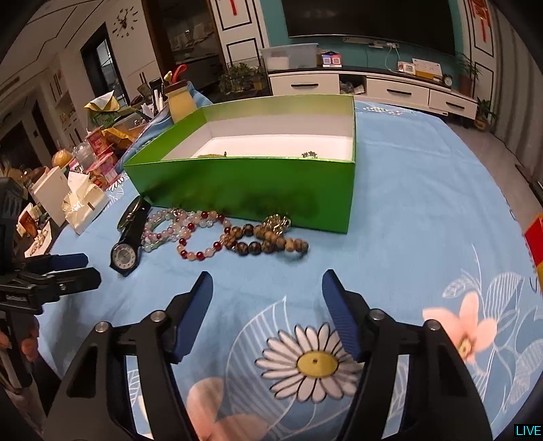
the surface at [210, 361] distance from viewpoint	12.0 cm
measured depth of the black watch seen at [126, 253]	18.6 cm
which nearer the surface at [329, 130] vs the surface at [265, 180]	the surface at [265, 180]
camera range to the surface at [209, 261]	18.4 cm
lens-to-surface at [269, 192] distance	17.2 cm
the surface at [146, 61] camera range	172.4 cm
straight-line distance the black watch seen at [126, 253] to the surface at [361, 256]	23.0 cm
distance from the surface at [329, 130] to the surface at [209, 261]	26.4 cm
